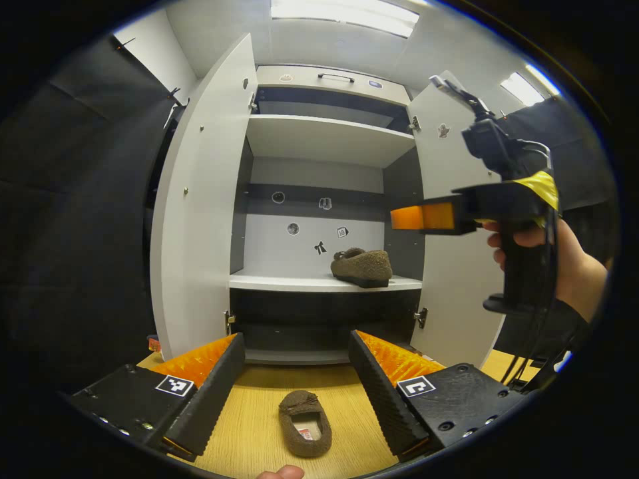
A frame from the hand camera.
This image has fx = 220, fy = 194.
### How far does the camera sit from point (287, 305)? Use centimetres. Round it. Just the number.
70

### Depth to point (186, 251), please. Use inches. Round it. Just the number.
8

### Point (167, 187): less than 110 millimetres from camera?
No

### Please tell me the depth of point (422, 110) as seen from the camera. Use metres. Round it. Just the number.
0.46

